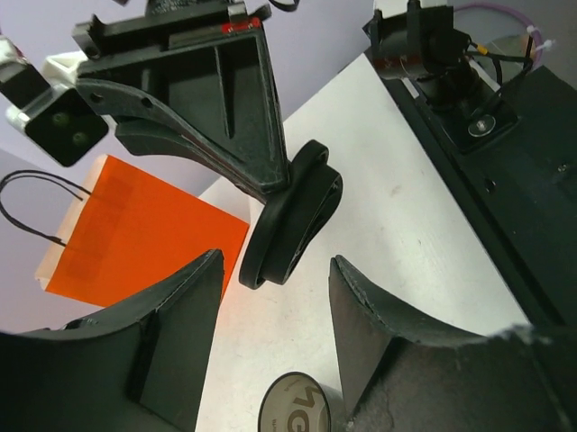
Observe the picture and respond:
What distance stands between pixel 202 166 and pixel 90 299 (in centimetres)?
48.5

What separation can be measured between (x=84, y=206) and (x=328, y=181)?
1.422 feet

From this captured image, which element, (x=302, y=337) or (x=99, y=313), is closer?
(x=99, y=313)

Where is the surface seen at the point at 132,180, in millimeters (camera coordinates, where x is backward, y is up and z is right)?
(-535, 60, -233)

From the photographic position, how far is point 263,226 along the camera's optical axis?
16.3 centimetres

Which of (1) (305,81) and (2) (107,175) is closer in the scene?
(2) (107,175)

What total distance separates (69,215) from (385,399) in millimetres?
574

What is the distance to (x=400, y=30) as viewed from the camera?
0.373m

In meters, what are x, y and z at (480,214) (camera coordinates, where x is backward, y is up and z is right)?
(-0.383, 0.006, 0.211)

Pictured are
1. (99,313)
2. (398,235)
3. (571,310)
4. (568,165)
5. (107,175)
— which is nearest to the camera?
(99,313)

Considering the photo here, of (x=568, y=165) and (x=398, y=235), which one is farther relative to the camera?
(x=398, y=235)

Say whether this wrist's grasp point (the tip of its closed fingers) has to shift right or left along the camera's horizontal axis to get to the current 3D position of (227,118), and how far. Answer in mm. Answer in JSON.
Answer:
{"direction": "left", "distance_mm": 23}

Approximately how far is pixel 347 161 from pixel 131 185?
0.335 metres

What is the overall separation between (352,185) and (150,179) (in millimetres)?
314

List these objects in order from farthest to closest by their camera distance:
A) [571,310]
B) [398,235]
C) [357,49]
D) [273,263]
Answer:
[357,49]
[398,235]
[571,310]
[273,263]

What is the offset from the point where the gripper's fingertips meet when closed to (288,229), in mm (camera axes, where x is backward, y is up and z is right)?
(-18, 13, 6)

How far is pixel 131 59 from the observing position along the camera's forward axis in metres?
0.179

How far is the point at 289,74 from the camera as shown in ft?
2.442

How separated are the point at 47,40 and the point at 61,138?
57.6 cm

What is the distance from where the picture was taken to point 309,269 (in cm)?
52.0

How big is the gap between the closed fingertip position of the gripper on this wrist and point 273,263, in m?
0.025

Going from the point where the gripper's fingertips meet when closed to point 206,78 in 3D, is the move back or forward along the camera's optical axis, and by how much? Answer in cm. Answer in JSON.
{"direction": "forward", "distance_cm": 3.5}

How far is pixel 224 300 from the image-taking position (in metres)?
0.630

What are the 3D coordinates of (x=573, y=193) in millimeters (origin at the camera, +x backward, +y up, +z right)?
(-331, 26, 271)

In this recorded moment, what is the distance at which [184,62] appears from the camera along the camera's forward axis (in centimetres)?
17.9

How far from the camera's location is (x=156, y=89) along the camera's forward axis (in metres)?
0.180

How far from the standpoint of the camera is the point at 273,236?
16.7 centimetres
